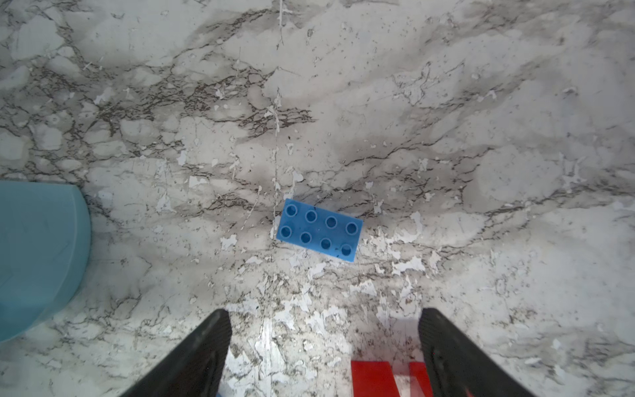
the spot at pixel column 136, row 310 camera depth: 20.1 centimetres
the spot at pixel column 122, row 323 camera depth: 20.2 centimetres
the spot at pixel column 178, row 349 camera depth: 7.3 centimetres
